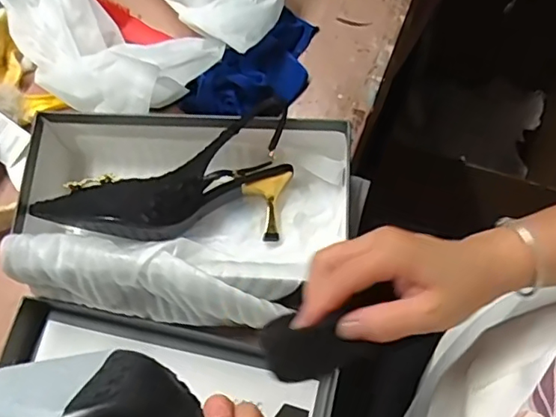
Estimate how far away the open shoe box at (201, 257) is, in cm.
52.5
